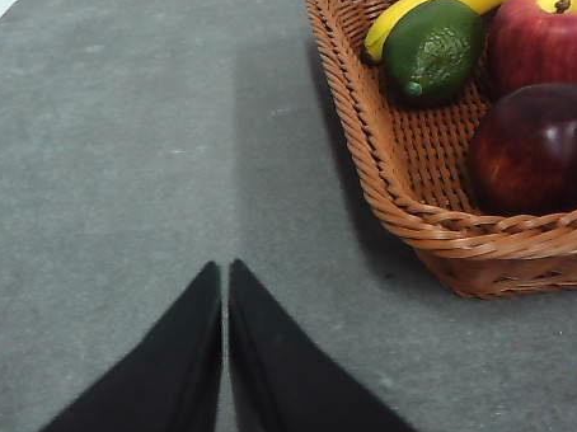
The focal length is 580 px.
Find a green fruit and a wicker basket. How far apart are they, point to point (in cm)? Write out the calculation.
Green fruit: at (432, 48), depth ≈ 33.1 cm
Wicker basket: at (407, 150), depth ≈ 32.8 cm
Gap across the image ≈ 6.0 cm
Depth gap = 33.1 - 32.8 = 0.3 cm
Distance = √(gap across the image² + depth gap²) = √(6.0² + 0.3²) = 6.0 cm
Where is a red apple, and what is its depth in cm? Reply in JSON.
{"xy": [556, 31], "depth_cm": 29.9}
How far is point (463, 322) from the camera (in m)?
0.242
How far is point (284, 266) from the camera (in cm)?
28.0
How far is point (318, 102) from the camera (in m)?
0.405
